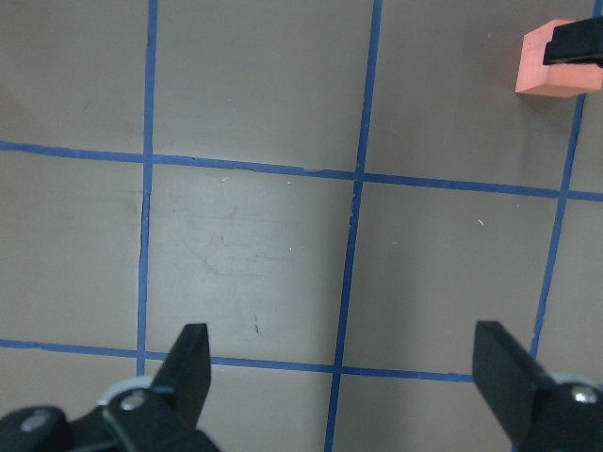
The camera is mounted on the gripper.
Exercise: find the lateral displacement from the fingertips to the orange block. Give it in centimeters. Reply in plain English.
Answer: Just about 22.9 cm right.
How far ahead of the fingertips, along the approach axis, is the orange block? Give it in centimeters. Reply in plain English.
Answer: Estimated 31.0 cm.
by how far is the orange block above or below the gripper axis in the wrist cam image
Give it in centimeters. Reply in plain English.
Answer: Moving 12.1 cm up aligns it.
